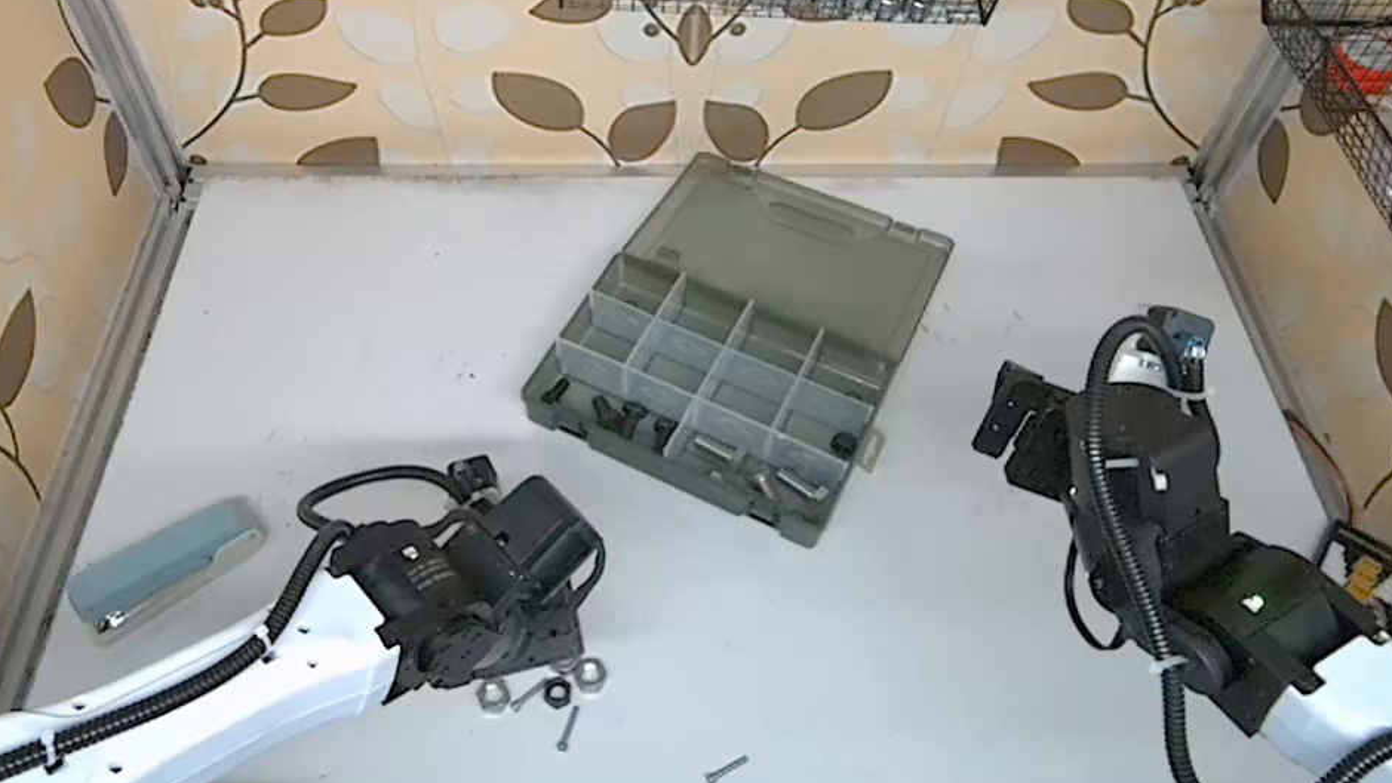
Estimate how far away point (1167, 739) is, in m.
0.52
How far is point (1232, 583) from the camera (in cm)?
55.4
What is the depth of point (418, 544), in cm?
59.1
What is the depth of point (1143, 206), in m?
1.20
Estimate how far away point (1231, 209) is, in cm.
125.4
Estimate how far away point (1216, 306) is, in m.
1.12
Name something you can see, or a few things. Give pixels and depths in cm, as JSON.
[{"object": "grey plastic organizer box", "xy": [740, 341], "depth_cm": 106.9}]
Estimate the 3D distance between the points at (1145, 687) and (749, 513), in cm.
42.6
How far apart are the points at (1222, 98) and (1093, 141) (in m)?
0.13
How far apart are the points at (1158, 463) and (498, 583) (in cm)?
35.5
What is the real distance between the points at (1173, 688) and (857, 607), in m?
0.41
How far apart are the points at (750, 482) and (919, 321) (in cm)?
24.9
